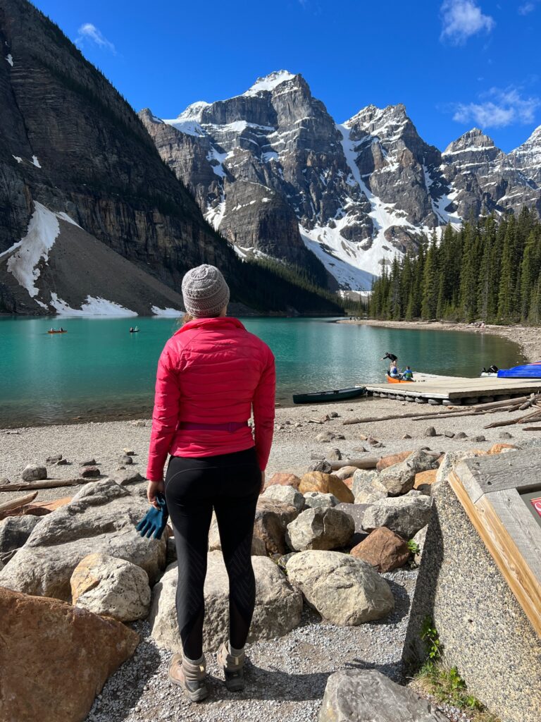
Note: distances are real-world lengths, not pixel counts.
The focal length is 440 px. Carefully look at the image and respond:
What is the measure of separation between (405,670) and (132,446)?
39.9 ft

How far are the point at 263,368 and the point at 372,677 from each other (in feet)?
6.57

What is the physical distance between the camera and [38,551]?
4.07m

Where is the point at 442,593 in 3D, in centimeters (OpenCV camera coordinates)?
(113, 152, 288)

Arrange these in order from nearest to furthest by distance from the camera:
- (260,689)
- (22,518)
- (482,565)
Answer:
(482,565)
(260,689)
(22,518)

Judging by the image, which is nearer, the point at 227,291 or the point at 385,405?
the point at 227,291

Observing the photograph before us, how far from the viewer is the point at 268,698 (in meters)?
2.97

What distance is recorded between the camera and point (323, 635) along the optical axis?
11.8ft

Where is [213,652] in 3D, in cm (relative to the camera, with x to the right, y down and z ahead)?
(-44, 224, 337)

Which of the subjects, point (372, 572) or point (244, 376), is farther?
point (372, 572)

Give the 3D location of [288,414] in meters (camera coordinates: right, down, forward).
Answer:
(0.82, 2.41, 19.91)

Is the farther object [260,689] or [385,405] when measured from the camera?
[385,405]

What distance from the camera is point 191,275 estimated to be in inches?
120

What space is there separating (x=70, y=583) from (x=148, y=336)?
59.5 meters

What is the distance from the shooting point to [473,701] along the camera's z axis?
263cm

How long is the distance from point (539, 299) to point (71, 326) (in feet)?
248

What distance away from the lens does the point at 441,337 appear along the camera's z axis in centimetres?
6341

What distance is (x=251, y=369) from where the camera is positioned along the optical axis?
9.50 feet

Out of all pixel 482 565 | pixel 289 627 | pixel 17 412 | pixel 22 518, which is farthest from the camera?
pixel 17 412

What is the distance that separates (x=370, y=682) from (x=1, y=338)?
59.3 metres

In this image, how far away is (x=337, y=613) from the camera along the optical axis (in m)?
3.73

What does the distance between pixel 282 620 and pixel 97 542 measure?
1907mm

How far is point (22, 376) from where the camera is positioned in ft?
94.4
